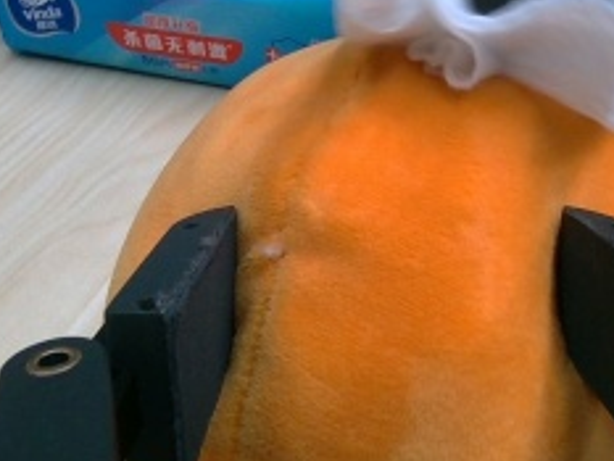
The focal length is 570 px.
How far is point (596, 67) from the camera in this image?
0.096 m

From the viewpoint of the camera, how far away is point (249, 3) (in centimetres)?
22.8

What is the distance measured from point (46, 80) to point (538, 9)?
24.4 cm

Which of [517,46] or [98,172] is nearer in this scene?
[517,46]

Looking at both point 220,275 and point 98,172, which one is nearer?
point 220,275

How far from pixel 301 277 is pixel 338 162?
0.059 feet

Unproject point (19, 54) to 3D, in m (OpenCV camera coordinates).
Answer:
(-0.141, -0.087, 0.288)

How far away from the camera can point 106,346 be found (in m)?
0.068

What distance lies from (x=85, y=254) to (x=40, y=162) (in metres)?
0.056

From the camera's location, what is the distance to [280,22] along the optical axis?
9.13 inches

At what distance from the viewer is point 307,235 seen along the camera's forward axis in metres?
0.082

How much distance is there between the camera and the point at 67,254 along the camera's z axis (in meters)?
0.202

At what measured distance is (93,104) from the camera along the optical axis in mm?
261

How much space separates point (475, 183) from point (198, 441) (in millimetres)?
53

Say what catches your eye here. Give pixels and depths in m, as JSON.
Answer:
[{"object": "wipe", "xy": [541, 27], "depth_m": 0.092}]

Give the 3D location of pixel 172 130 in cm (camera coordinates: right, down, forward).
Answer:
(-5.7, -4.3, 24.9)

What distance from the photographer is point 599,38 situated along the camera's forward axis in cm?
9.2
